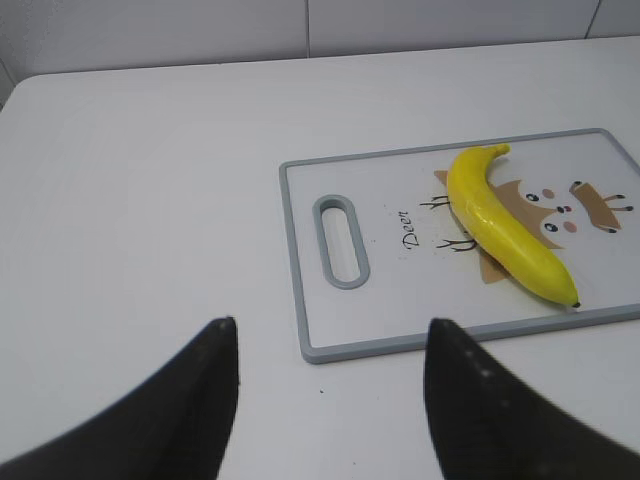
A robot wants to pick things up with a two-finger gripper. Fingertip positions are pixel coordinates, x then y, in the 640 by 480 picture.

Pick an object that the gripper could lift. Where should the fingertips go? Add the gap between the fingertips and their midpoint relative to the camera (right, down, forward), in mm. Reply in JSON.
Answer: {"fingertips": [[427, 205], [504, 187]], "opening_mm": 81, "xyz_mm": [139, -28, 478]}

